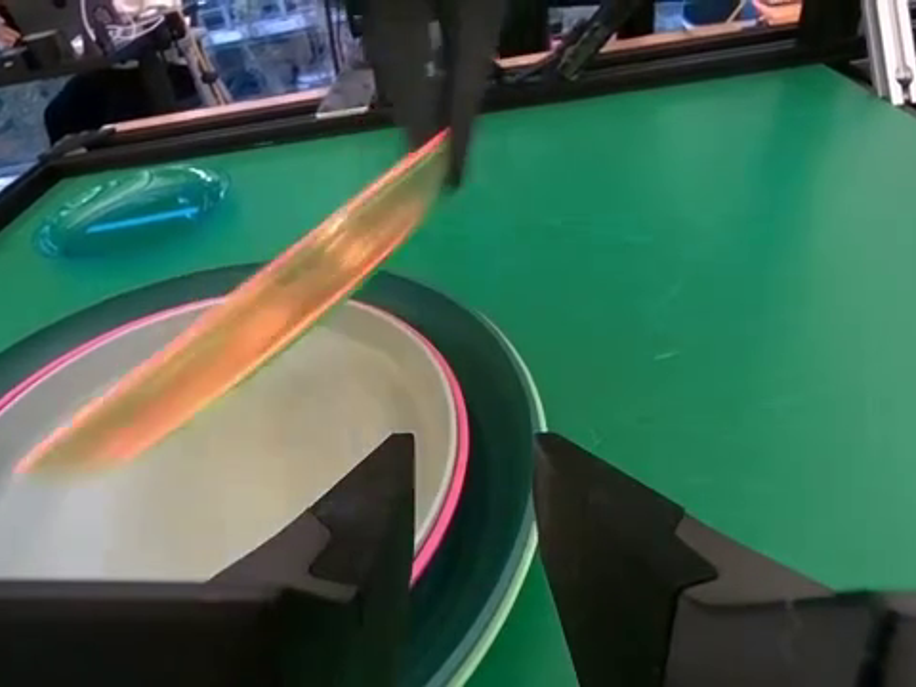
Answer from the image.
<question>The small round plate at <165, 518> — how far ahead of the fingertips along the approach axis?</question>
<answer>0.104 m along the approach axis.</answer>
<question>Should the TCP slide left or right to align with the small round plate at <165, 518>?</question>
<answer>Looks like left.</answer>
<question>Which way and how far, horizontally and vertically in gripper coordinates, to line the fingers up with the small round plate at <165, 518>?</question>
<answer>Move the gripper 0.107 m to the left and 0.087 m down.</answer>
